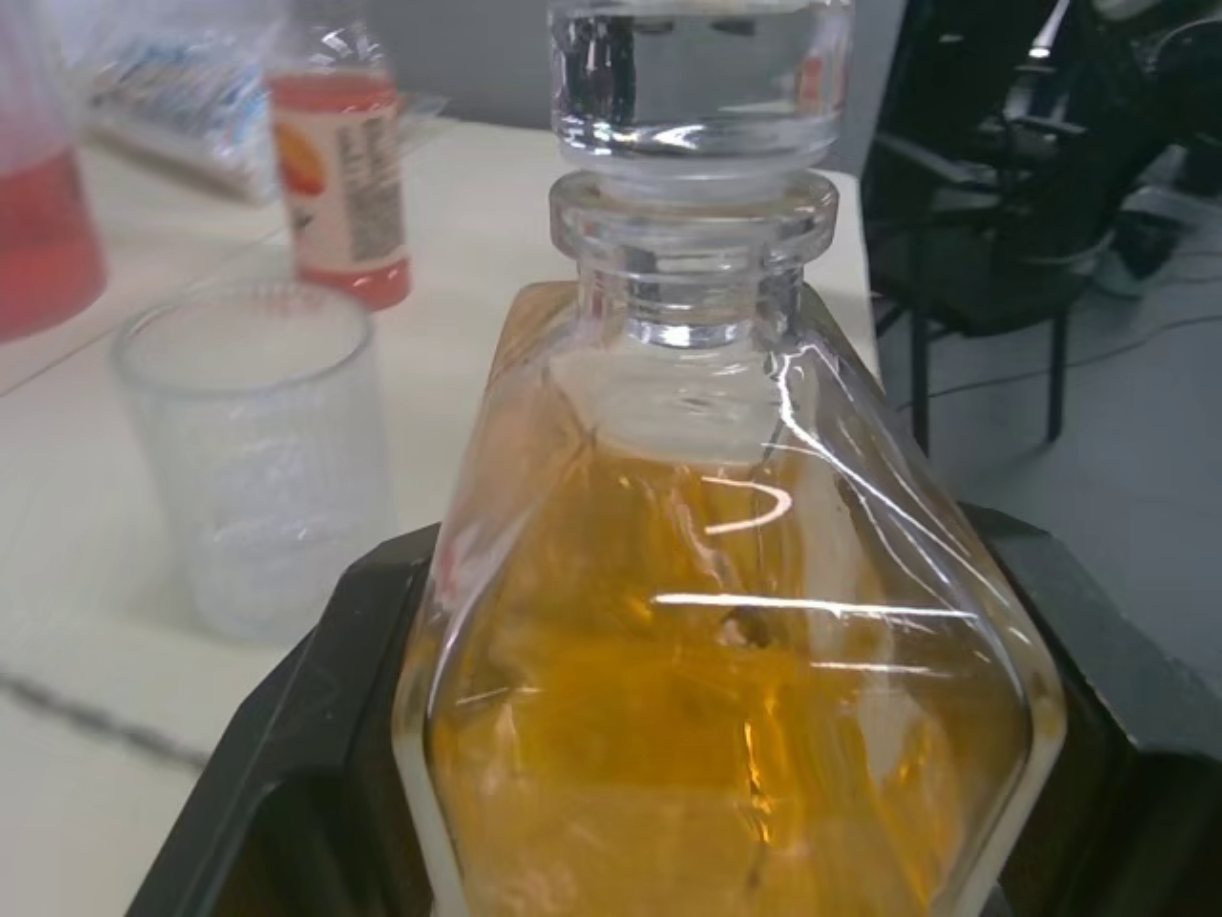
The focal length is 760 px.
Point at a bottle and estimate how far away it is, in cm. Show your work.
Pixel: (333, 81)
Edges: (282, 158), (398, 150)
Size in the image = sqrt((398 - 282)^2 + (158 - 150)^2) = 116 px
True size: about 5.8 cm
Distance from the camera = focal length * true size / size in the image = 760 * 5.8 / 116 = 38.0 cm
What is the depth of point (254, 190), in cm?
51.9
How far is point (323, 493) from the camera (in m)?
0.217
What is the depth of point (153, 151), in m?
0.557
